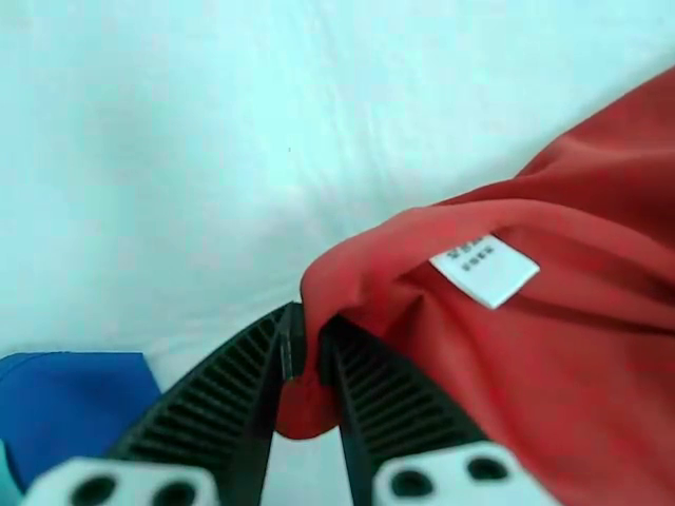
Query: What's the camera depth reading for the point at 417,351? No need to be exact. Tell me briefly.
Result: 6 in or so.
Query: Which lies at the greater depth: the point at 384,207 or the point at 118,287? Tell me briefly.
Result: The point at 118,287.
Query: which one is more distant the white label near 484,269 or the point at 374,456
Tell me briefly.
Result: Looks like the white label near 484,269.
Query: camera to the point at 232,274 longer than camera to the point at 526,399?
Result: yes
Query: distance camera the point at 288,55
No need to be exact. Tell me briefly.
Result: 6 in.
